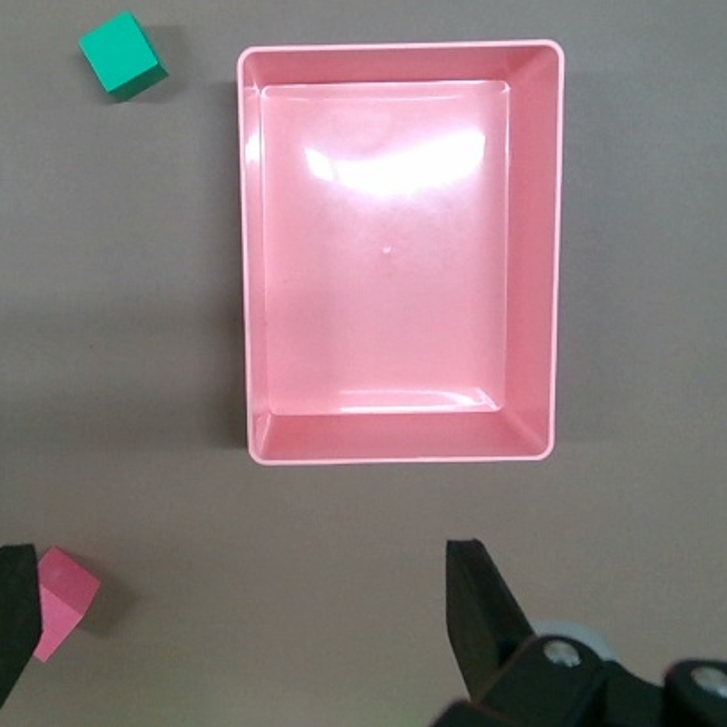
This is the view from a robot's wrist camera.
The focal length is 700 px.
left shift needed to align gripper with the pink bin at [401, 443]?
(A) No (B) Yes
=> A
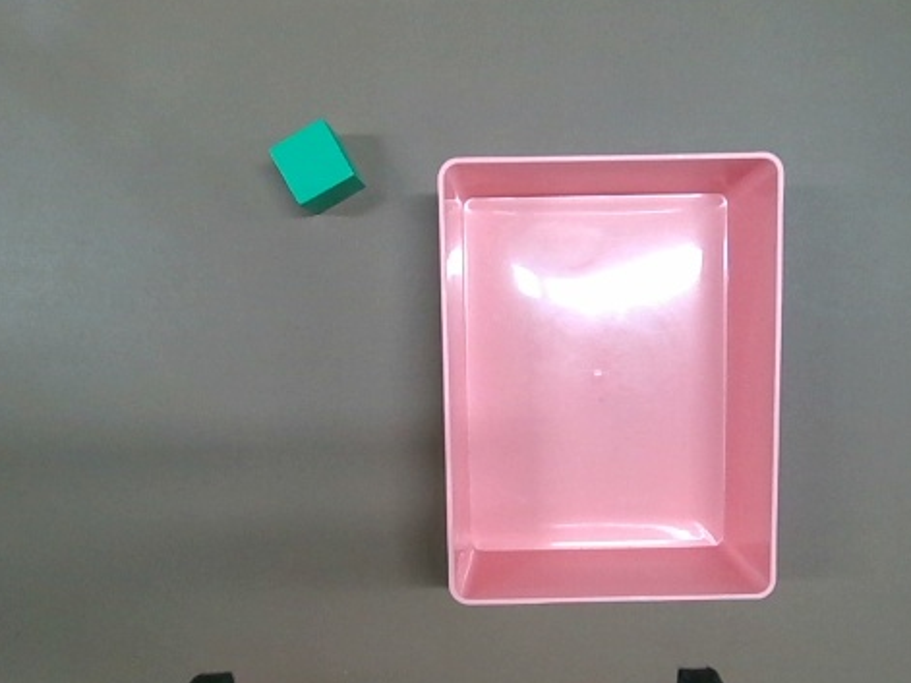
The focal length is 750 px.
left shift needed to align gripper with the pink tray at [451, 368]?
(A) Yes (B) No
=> A
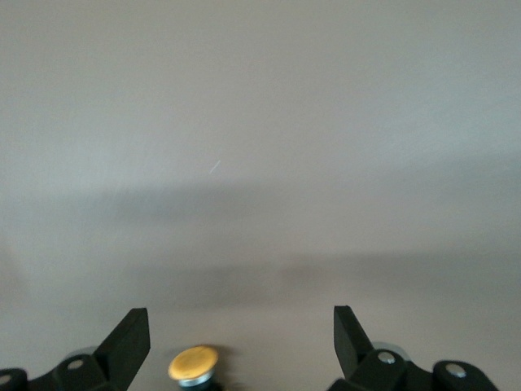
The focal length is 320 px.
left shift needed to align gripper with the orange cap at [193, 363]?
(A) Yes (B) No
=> A
